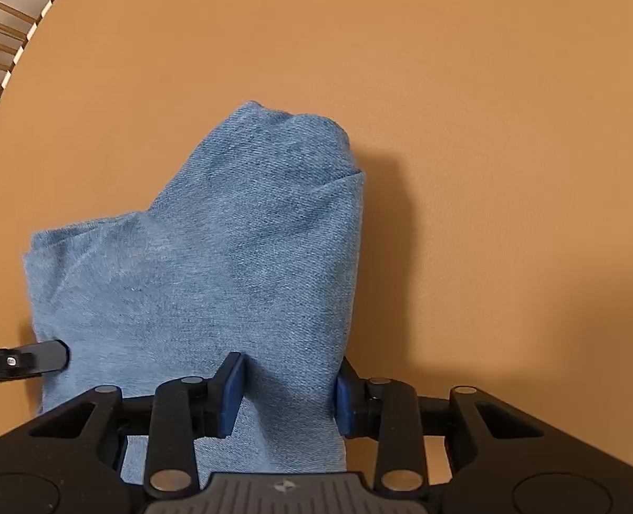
Prompt: The spot at pixel (291, 23) or the spot at pixel (462, 180), which one's closer? Use a full sentence.
Response: Comparing how far the spot at pixel (462, 180) and the spot at pixel (291, 23) are from the camera, the nearer is the spot at pixel (462, 180).

Prompt: Camera distance of the spot at pixel (42, 154)? Use a full sentence.
Response: From where the picture was taken, the spot at pixel (42, 154) is about 0.362 m away.

Prompt: dist the spot at pixel (400, 182) to the spot at pixel (462, 180)? Use a full sentence.
Response: The real-world distance between the spot at pixel (400, 182) and the spot at pixel (462, 180) is approximately 0.033 m.

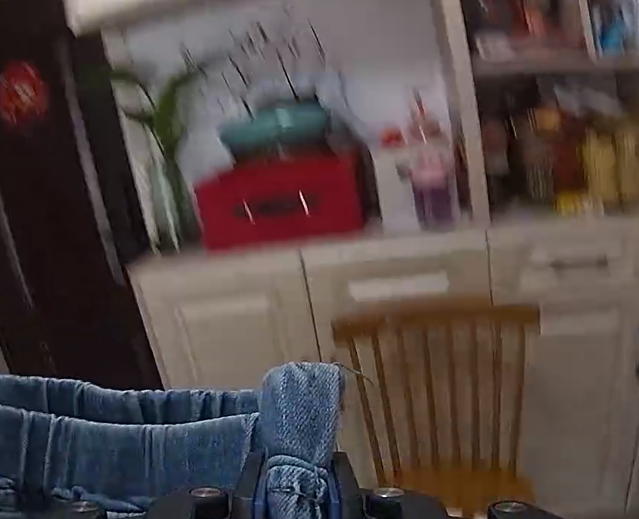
Prompt: The spot at pixel (455, 494) or the spot at pixel (44, 258), which one's closer? Use a full sentence.
Response: Comparing how far the spot at pixel (44, 258) and the spot at pixel (455, 494) are from the camera, the nearer is the spot at pixel (455, 494).

Prompt: Camera distance of the spot at pixel (503, 49)? Use a full sentence.
Response: From where the picture was taken, the spot at pixel (503, 49) is about 1.291 m away.

Prompt: dist the spot at pixel (559, 87) to the spot at pixel (578, 200)? Use a full sentence.
Response: The real-world distance between the spot at pixel (559, 87) and the spot at pixel (578, 200) is approximately 0.303 m.

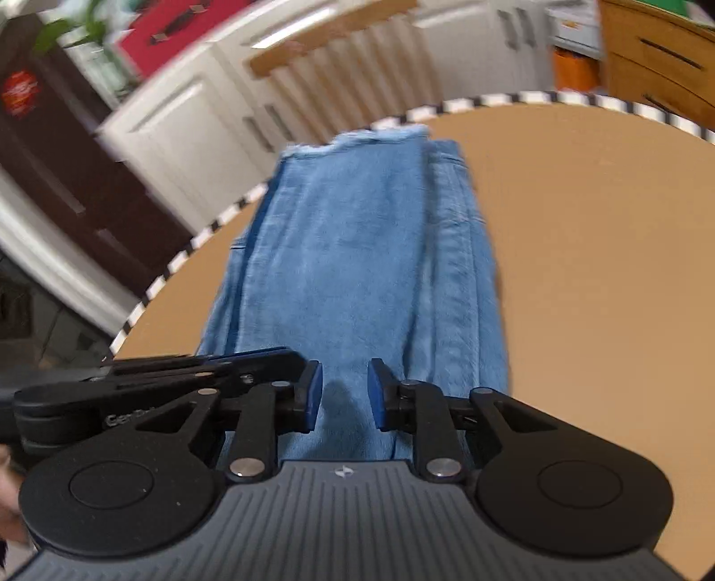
Prompt: The spot at pixel (543, 258) or the spot at pixel (204, 423), which one's closer? Use a full sentence.
Response: Comparing how far the spot at pixel (204, 423) and the spot at pixel (543, 258) are from the camera, the nearer is the spot at pixel (204, 423).

Prompt: Camera distance of the spot at pixel (423, 297)? Use a full sentence.
Response: From where the picture was taken, the spot at pixel (423, 297) is about 0.172 m away.

Prompt: dist the spot at pixel (160, 147) to the spot at pixel (543, 258)? Use a full sentence.
Response: The real-world distance between the spot at pixel (160, 147) and the spot at pixel (543, 258) is approximately 1.086 m.

